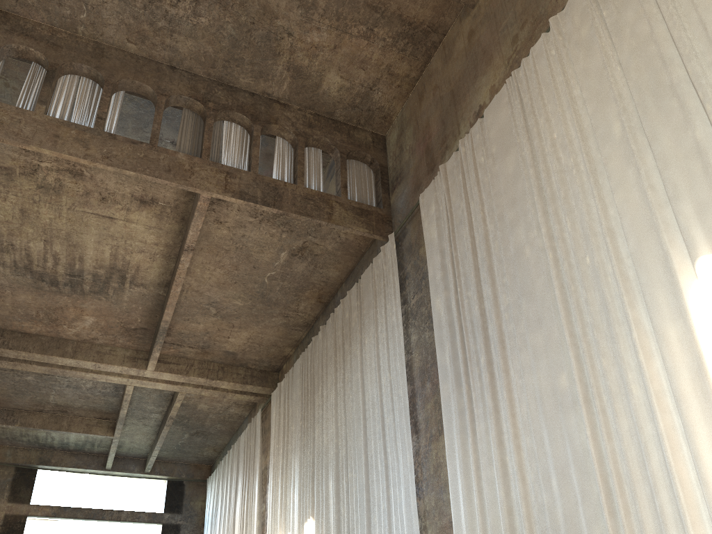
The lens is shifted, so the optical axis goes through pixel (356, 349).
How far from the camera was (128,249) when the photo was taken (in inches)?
493

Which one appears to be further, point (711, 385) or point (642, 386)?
point (642, 386)

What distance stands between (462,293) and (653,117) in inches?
133

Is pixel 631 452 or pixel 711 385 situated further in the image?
pixel 631 452

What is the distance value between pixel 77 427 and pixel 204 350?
6.69m

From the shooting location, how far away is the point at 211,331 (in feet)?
51.0

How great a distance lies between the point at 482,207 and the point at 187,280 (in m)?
7.48

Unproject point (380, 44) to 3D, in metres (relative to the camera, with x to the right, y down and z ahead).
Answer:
(0.45, -5.54, 11.08)

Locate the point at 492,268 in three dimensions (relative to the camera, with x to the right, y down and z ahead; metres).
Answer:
(1.80, -1.07, 8.04)

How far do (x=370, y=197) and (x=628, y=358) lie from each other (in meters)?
7.76

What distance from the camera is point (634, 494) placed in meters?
5.32

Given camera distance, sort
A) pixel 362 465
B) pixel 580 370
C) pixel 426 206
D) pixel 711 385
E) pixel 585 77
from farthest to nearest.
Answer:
pixel 362 465, pixel 426 206, pixel 585 77, pixel 580 370, pixel 711 385

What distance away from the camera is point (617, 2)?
6660 millimetres

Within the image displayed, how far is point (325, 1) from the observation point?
10351mm

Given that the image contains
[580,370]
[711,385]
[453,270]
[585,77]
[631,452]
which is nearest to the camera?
[711,385]

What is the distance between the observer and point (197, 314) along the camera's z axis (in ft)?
48.6

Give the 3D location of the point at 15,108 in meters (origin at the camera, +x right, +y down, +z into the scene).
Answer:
(-5.31, -3.75, 9.52)

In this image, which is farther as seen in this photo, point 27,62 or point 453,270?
point 27,62

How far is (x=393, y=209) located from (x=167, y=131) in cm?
693

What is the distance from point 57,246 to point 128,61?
3.93 meters

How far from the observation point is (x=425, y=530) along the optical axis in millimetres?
8804

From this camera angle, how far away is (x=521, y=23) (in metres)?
8.69

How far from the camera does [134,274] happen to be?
1332 centimetres
